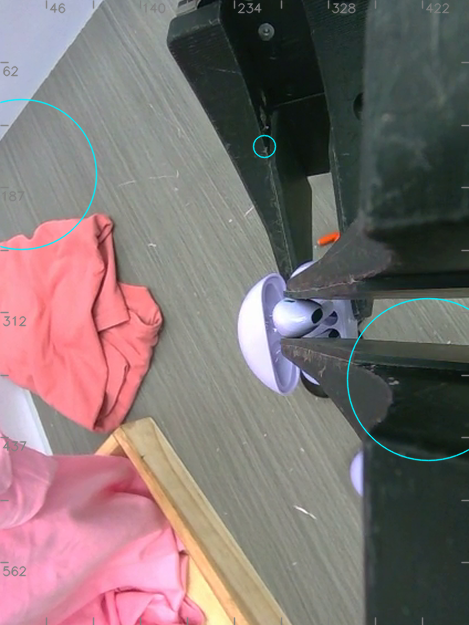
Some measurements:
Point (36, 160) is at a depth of 64 centimetres.
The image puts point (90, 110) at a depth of 58 centimetres.
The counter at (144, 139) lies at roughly 53 centimetres from the camera.
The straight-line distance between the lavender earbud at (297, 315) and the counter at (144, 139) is 47 centimetres.
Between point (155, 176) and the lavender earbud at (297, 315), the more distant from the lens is point (155, 176).
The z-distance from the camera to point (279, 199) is 17 centimetres.
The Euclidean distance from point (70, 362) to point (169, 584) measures 29 centimetres.
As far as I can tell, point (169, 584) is 47 centimetres from the camera.
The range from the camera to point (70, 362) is 57 centimetres.
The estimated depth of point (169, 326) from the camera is 51 centimetres.
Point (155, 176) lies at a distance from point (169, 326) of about 18 centimetres.
